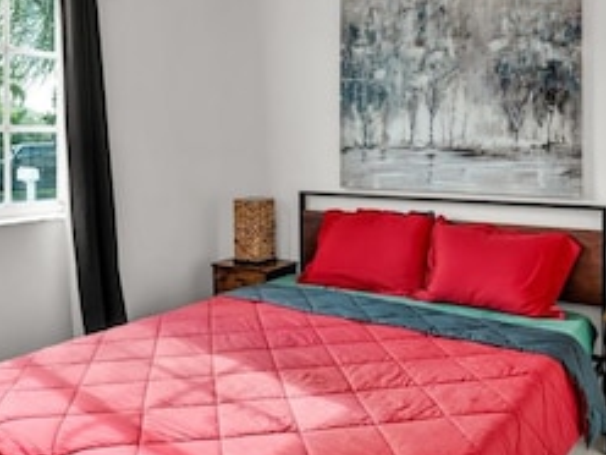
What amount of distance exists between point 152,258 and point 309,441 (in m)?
2.20

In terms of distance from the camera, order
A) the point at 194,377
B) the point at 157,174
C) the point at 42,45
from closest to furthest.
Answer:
the point at 194,377 → the point at 42,45 → the point at 157,174

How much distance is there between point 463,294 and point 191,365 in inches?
52.3

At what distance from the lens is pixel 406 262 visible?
3272mm

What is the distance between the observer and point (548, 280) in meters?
2.93

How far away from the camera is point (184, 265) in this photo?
157 inches

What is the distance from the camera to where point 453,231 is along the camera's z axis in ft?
10.6

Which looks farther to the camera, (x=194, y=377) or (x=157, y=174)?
(x=157, y=174)

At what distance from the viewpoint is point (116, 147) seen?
350 cm

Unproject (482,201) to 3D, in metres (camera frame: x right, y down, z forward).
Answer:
(0.89, -0.14, 3.34)

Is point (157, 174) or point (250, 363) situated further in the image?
point (157, 174)

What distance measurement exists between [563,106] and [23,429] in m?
2.57

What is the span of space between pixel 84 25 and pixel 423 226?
76.1 inches

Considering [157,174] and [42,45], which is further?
[157,174]

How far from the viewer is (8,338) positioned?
9.98 feet

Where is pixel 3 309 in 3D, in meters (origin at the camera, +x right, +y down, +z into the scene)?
(-1.35, 0.35, 3.01)

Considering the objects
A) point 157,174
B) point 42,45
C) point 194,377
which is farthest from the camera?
point 157,174

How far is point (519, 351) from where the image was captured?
2.45 metres

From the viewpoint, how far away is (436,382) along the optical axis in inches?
85.4

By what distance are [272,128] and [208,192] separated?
1.81ft

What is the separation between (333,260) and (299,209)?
616mm

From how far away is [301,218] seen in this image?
388 centimetres

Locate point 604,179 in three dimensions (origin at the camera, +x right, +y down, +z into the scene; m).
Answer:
(1.37, -0.23, 3.08)
